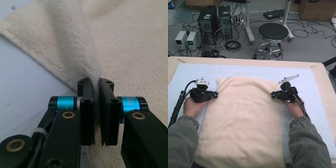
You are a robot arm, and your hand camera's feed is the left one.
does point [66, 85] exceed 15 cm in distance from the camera Nope
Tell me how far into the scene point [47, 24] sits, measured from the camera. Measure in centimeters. About 13.6 cm
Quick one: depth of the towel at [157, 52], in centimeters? About 15.1 cm
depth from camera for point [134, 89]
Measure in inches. About 5.0 in
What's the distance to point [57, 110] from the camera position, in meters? About 0.081 m
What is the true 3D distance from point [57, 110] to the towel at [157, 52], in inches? About 4.7 in
